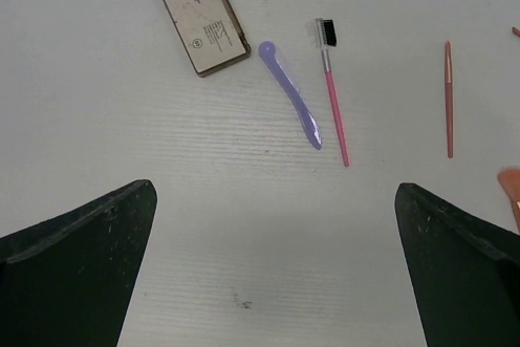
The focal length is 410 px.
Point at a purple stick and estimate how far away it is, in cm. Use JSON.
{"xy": [287, 82], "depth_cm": 36.1}
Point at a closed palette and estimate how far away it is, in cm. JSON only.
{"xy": [196, 0], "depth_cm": 35.4}
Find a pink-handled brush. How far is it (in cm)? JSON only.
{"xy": [331, 101], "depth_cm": 36.1}
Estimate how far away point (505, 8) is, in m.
0.379
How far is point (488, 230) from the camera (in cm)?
9.7
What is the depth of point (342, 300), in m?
0.346
